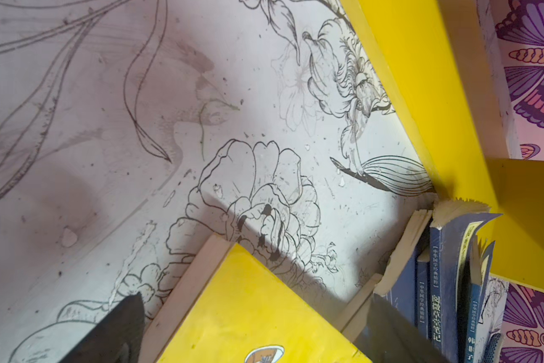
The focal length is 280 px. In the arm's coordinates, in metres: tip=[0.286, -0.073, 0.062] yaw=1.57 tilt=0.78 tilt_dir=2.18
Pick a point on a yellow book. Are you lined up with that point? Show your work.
Yellow book: at (252, 351)
Where the gripper would land, going straight down: (178, 260)
Offset right in the picture: about 0.028 m
Offset up in the picture: about -0.044 m
Picture right, in the arm's axes = (cos(yaw), sin(yaw)) = (cos(1.57), sin(1.57)) = (0.001, 1.000)
Picture up, in the arm's axes = (-sin(yaw), cos(yaw)) = (-1.000, 0.001)
Move = offset right * picture right + offset up * picture up = 0.028 * (0.001, 1.000) + (-0.044) * (-1.000, 0.001) = (0.044, 0.028) m
Target = tip + move = (0.286, -0.073) + (0.044, 0.028) = (0.330, -0.045) m
Distance to move = sqrt(0.044^2 + 0.028^2) = 0.052 m
Lined up (within 0.02 m)? 0.052 >= 0.02, so no
